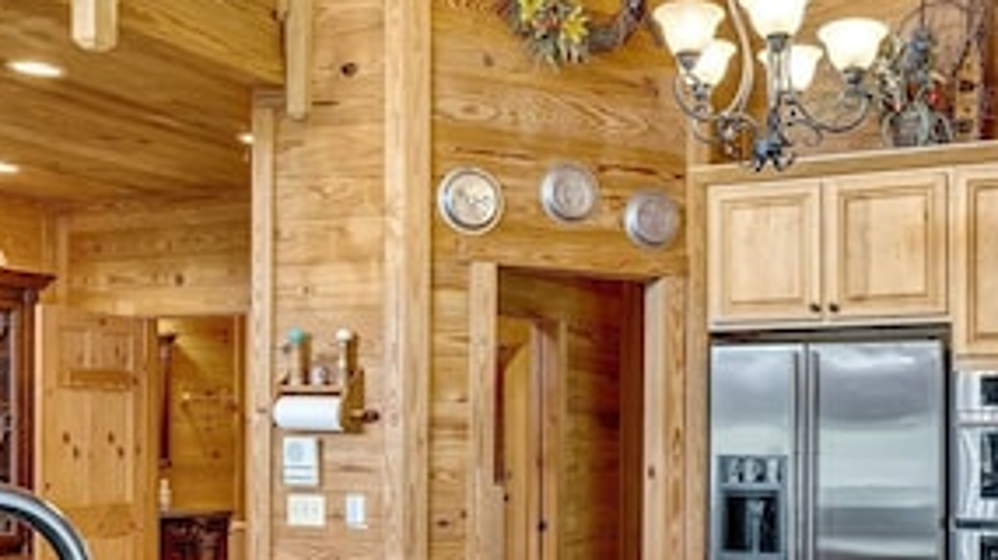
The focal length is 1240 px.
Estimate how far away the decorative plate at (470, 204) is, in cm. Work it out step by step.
Edges: (435, 200), (504, 200)
Actual span ~ 25.4 cm
Apparent span = 504 - 435 = 69 px
Depth = focal length * actual span / apparent span = 1240 * 25.4 / 69 = 456.5 cm
